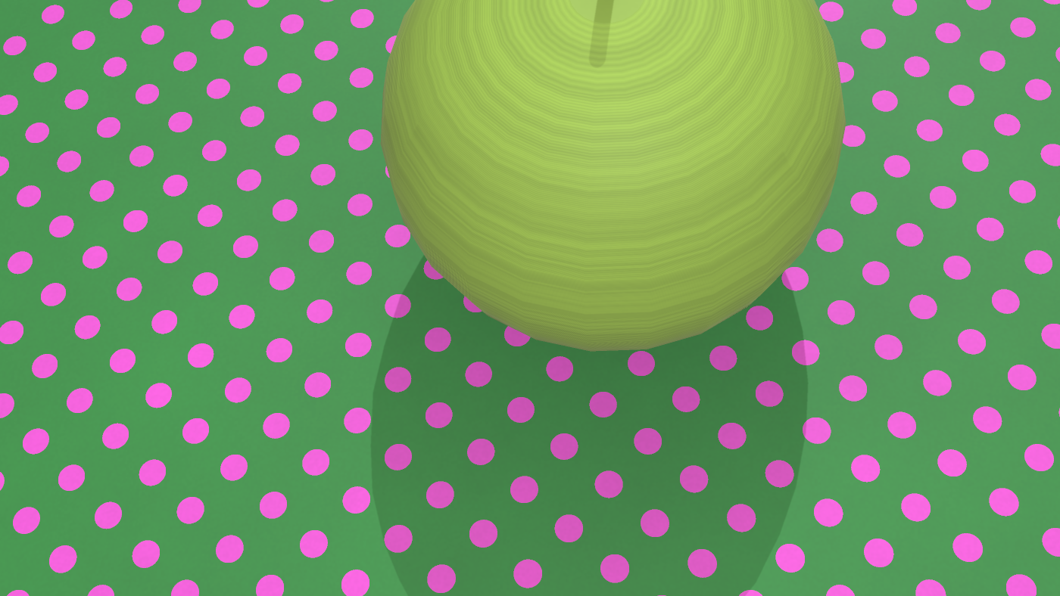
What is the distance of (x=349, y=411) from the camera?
0.839ft

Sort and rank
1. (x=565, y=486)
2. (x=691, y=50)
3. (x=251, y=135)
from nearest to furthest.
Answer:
(x=691, y=50) → (x=565, y=486) → (x=251, y=135)

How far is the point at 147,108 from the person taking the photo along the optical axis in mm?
288

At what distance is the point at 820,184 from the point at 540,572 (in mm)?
86

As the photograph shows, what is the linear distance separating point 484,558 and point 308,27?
127mm

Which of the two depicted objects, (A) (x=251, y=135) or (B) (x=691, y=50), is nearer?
(B) (x=691, y=50)

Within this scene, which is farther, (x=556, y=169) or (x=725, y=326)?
(x=725, y=326)

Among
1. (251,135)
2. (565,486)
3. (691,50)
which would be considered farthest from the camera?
(251,135)

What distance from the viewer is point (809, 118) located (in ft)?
0.682

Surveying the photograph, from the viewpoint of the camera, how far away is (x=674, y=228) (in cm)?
20.1

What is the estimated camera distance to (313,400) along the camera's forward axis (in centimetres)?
25.7

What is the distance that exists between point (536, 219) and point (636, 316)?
0.025 metres

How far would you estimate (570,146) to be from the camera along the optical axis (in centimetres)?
19.7

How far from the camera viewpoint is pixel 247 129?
0.284 meters

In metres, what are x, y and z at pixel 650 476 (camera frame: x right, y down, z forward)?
(0.022, 0.033, 0.246)

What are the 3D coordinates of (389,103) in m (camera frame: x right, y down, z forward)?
(-0.023, -0.032, 0.220)

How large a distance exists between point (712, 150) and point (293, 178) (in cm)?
11.1

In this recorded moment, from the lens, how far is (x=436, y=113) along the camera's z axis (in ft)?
0.681

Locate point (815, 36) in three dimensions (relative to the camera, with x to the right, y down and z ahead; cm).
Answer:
(4.6, -4.2, 21.3)

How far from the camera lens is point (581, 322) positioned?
216 mm

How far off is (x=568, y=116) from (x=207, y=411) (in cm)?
10.4

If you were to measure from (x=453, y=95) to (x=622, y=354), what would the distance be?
7.3 centimetres
